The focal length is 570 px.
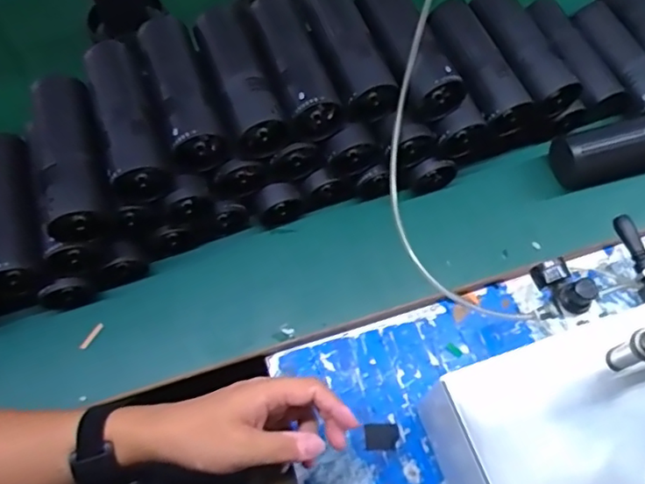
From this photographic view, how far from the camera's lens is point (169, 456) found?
0.43 metres

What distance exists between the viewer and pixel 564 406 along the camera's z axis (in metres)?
0.43

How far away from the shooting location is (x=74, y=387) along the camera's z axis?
574mm

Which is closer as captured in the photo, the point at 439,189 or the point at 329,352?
the point at 329,352

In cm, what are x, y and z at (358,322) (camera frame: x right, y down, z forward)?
(3.9, 8.5, 60.6)

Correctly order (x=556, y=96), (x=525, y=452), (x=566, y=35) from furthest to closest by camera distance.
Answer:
(x=566, y=35)
(x=556, y=96)
(x=525, y=452)

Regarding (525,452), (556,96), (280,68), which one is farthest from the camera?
(556,96)

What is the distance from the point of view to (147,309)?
608 mm

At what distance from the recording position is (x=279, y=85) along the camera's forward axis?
0.55 m

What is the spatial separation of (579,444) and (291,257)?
0.33 meters

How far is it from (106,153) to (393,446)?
390mm

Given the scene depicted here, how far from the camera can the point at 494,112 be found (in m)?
0.60

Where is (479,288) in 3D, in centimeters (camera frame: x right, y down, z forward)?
(17.5, 5.2, 63.3)

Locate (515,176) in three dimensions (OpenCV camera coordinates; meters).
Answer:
(0.230, -0.078, 0.679)

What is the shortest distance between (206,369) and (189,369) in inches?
0.66

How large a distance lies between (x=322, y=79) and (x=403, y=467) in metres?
0.38

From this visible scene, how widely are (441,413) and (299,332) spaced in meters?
0.16

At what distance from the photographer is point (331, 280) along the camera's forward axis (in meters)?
0.62

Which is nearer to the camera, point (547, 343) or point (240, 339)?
point (547, 343)

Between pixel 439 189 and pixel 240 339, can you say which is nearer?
pixel 240 339

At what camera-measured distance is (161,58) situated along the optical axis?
56.9 cm

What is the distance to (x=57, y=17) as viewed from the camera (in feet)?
2.74

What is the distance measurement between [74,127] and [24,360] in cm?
24.6
